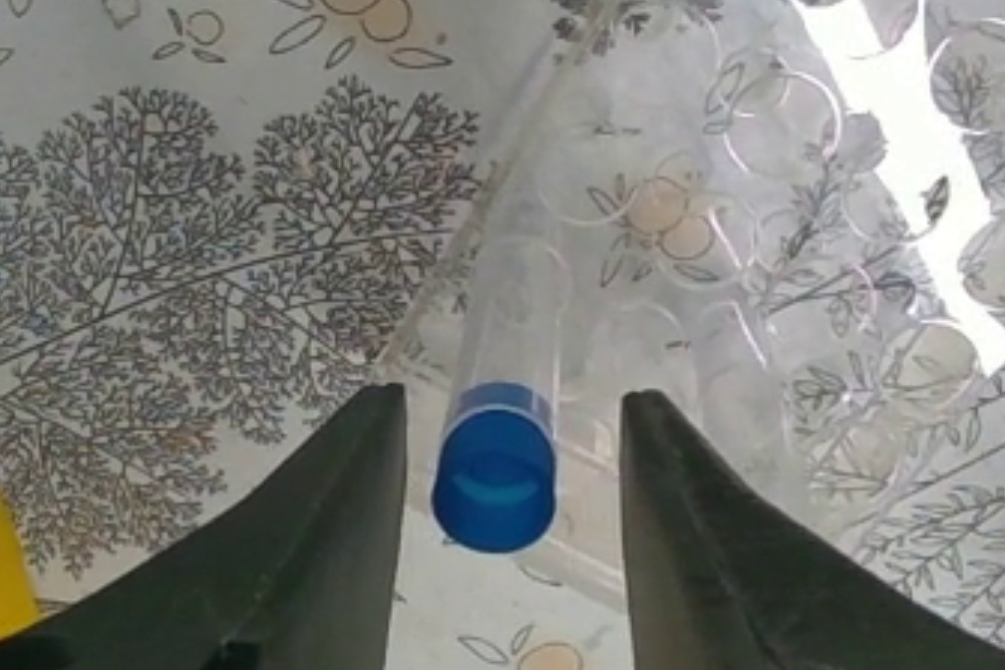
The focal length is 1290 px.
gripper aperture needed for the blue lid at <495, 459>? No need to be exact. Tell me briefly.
The real width of the blue lid at <495, 459> is roughly 12mm.

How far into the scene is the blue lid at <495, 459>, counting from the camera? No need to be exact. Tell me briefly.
The distance from the camera to the blue lid at <495, 459> is 132mm.

